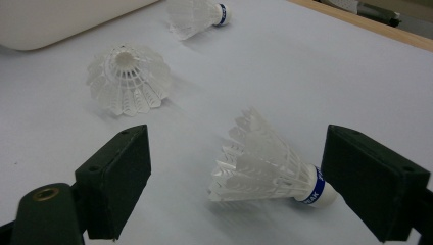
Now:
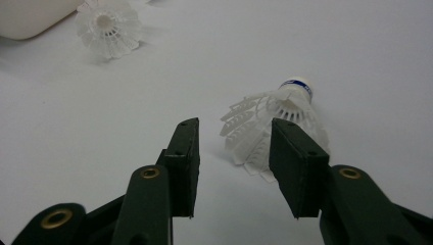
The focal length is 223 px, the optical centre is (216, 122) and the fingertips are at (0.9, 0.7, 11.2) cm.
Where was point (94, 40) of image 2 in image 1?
[106, 85]
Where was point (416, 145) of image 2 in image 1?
out of view
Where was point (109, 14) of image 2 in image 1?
[134, 53]
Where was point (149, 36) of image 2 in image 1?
[176, 89]
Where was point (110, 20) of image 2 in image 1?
[133, 60]
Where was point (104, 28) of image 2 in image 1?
[123, 66]
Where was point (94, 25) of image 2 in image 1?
[112, 63]
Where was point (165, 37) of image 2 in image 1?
[196, 98]
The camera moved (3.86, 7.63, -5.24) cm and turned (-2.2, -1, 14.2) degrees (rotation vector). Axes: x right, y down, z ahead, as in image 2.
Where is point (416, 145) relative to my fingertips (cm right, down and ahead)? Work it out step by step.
Match in image 1: out of view, so can't triangulate
Depth by eye ≈ 14.8 cm
Right of the camera = (x - centre x) · depth / focal length = (416 - 216) · 14.8 / 223 = 13.3 cm
Down from the camera = (y - centre y) · depth / focal length = (145 - 122) · 14.8 / 223 = 1.5 cm
From the fingertips = (right, down, depth) - fingertips = (13.3, 1.5, 14.8) - (0.9, 0.7, 11.2) = (12.4, 0.8, 3.6) cm
Between the fingers? no
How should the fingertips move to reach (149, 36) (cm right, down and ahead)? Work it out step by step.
Match in image 1: (176, 89)
Lens distortion: small
Corrected for the turn = (176, 89) rotated by (2.2, 1, -14.2) degrees = (172, 91)
Disparity in y = 91 - 36 = 55 px
Pixels from centre = 91 - 122 = -31 px
Depth = (focal length · move down - pixels from centre · move ahead) / disparity = (223 · 7.63 - (-31) · (-5.24)) / 55 = (1701.49 - 162.44) / 55 = 1539.05 / 55 = 28.0 cm
Right of the camera = (x - centre x) · depth / focal length = (149 - 216) · 28.0 / 223 = -8.4 cm
Down from the camera = (y - centre y) · depth / focal length = (36 - 122) · 28.0 / 223 = -10.8 cm
From the fingertips = (right, down, depth) - fingertips = (-8.4, -10.8, 28.0) - (0.9, 0.7, 11.2) = (-9.3, -11.5, 16.8) cm
Between the fingers? no
